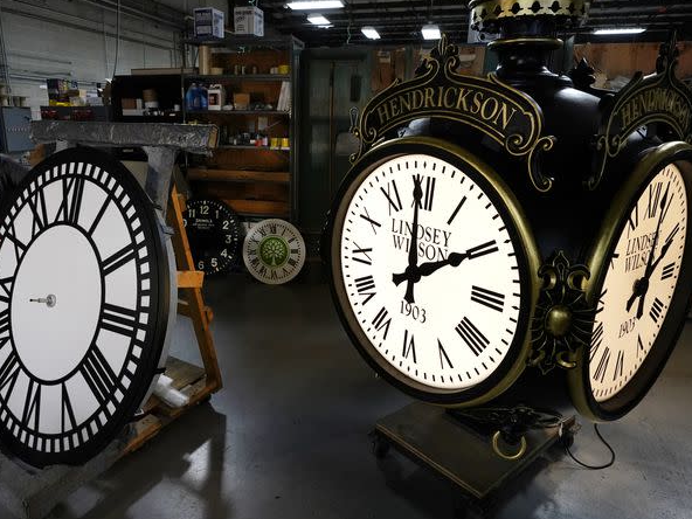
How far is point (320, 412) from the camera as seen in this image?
8.19ft

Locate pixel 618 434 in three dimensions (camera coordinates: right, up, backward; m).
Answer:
(1.28, -0.83, -2.43)

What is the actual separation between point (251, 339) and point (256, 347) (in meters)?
0.14

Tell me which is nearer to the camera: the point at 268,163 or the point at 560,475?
the point at 560,475

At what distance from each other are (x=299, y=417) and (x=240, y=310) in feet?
5.16

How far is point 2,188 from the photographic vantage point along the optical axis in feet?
8.21

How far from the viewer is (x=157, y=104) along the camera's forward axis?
4842 mm

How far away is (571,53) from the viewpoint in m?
4.04

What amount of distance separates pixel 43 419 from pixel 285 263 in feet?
10.3

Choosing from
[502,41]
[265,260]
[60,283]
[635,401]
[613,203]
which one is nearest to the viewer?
[613,203]

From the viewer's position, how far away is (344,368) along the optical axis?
2971 millimetres

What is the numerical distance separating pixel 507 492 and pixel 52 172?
79.4 inches

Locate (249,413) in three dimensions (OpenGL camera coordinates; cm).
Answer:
(-49, -78, -246)

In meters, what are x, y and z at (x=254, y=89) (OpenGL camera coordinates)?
(-0.94, 1.74, -4.97)

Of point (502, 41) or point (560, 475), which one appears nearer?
point (502, 41)

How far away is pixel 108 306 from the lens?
1.32m

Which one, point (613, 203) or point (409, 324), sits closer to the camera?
point (613, 203)

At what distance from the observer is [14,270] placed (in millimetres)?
1543

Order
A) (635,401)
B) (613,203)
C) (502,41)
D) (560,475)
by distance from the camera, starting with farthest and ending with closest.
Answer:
(560,475) → (635,401) → (502,41) → (613,203)

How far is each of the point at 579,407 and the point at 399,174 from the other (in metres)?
0.52

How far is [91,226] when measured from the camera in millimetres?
1367

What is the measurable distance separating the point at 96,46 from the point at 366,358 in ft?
28.7

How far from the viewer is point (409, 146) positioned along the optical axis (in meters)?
0.87
